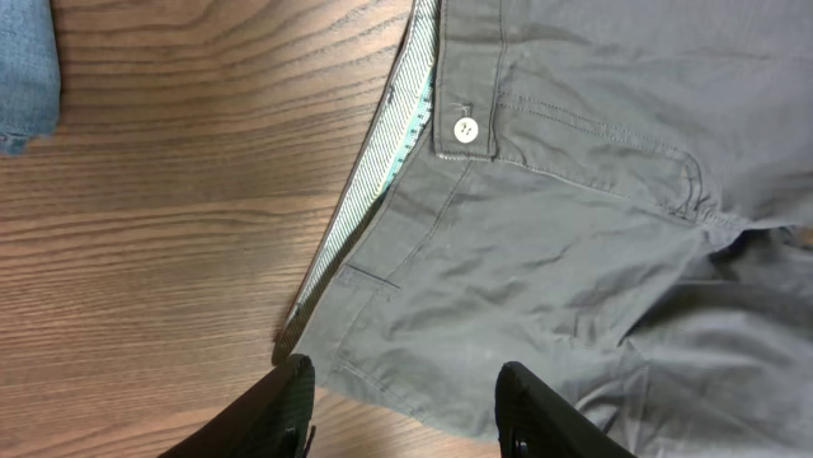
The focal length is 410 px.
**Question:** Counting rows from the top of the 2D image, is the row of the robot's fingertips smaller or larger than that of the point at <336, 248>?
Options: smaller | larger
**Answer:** larger

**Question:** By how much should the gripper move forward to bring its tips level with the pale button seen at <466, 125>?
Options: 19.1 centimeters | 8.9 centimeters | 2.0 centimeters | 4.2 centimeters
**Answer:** 19.1 centimeters

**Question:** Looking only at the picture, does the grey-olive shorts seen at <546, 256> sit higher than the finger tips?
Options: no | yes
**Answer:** yes

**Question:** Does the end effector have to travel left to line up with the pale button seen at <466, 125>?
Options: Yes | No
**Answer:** No

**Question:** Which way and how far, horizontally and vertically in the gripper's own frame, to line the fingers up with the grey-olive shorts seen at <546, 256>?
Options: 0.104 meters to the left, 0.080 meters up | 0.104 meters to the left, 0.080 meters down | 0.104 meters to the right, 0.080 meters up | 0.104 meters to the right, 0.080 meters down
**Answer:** 0.104 meters to the right, 0.080 meters down

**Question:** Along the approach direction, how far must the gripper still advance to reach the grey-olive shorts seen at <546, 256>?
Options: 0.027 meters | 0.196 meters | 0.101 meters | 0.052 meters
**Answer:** 0.196 meters

